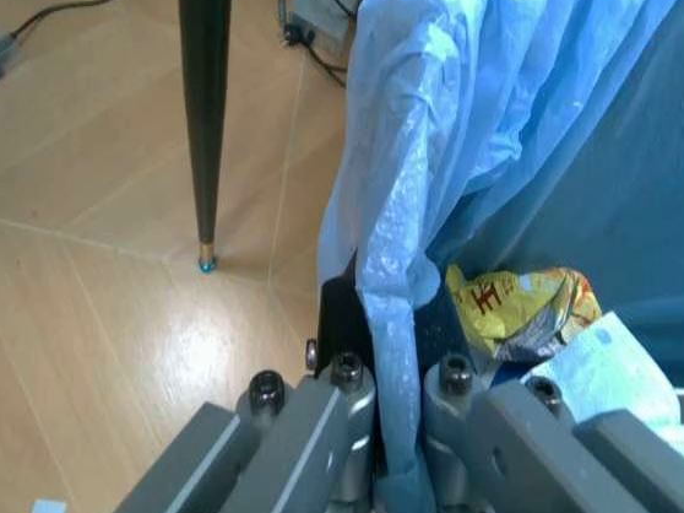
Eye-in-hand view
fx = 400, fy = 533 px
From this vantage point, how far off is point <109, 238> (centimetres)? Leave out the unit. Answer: 76.6
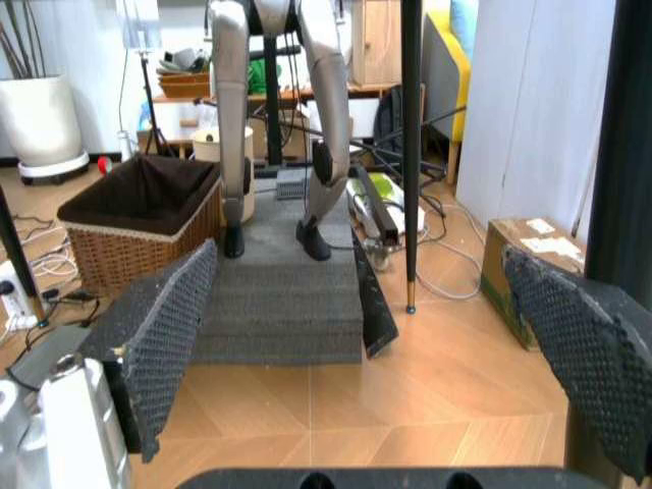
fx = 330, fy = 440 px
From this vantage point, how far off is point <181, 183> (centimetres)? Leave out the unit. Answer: 126.7
